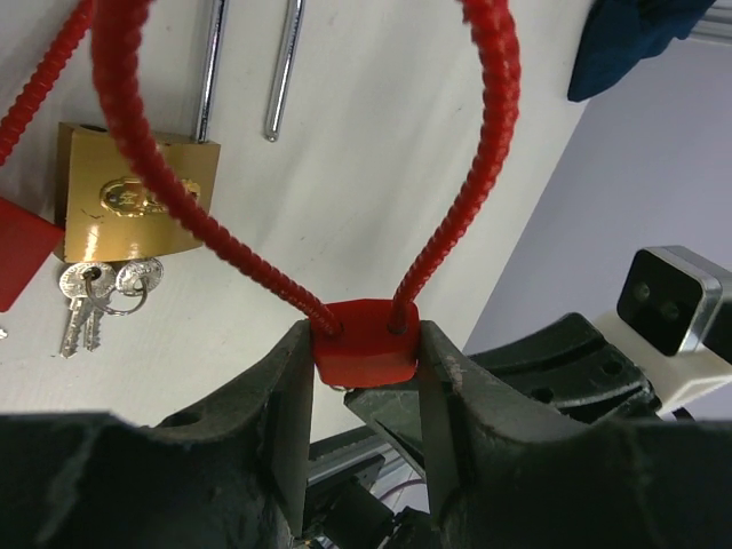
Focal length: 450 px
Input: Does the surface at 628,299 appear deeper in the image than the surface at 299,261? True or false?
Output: False
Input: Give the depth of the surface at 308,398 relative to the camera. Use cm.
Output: 12.2 cm
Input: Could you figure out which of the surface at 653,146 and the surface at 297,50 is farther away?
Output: The surface at 653,146
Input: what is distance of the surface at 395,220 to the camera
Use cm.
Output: 34.0 cm
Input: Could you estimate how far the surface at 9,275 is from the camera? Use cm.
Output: 13.1 cm
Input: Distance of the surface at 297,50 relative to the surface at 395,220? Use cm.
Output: 16.0 cm
